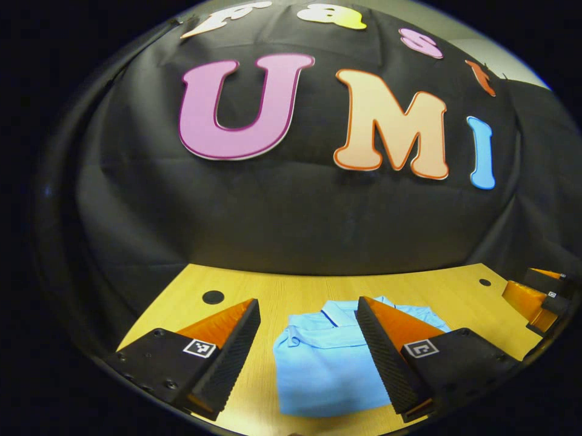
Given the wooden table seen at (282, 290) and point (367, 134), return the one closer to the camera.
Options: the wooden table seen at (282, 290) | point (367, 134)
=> point (367, 134)
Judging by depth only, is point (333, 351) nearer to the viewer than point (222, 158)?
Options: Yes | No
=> Yes
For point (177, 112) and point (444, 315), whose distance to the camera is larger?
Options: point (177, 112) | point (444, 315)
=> point (177, 112)
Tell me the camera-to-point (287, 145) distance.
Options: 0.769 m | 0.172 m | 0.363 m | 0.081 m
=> 0.363 m
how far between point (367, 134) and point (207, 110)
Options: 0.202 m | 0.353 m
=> 0.353 m
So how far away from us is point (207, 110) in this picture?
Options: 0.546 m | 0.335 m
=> 0.335 m
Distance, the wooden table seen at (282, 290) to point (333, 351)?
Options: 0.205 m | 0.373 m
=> 0.205 m
